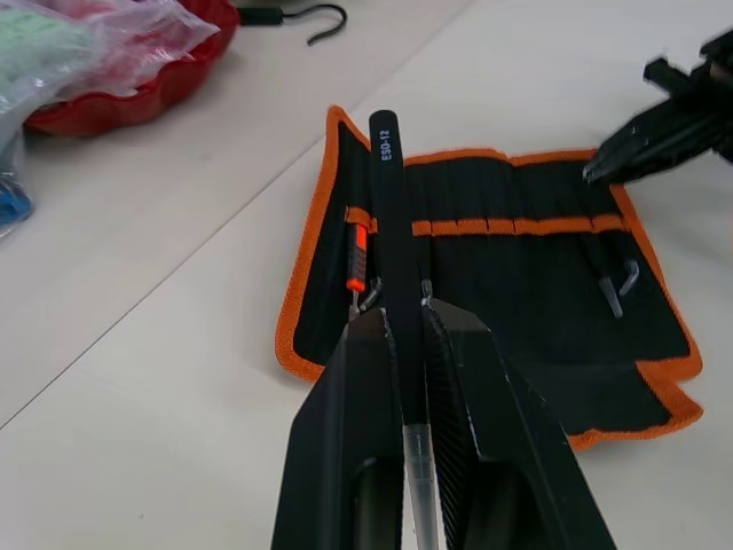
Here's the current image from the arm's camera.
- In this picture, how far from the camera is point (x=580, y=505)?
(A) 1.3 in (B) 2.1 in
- (B)
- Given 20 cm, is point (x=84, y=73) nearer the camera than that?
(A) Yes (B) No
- (B)
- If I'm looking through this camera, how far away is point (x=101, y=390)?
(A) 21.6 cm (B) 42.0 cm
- (A)
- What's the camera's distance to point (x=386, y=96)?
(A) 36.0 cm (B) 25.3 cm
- (A)
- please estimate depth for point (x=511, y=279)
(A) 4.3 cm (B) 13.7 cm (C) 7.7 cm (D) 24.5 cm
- (D)
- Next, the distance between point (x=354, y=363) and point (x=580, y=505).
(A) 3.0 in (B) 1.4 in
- (B)
